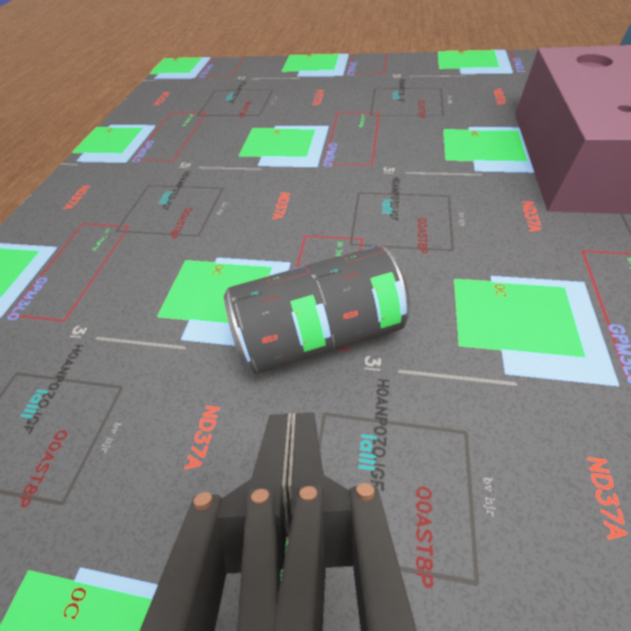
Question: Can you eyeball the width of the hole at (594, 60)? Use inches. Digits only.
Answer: 1.3

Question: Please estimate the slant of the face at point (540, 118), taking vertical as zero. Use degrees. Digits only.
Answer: 0

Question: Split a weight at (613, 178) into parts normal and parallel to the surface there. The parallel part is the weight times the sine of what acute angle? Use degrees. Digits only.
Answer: 90

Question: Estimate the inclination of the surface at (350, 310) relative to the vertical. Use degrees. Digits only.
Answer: 40

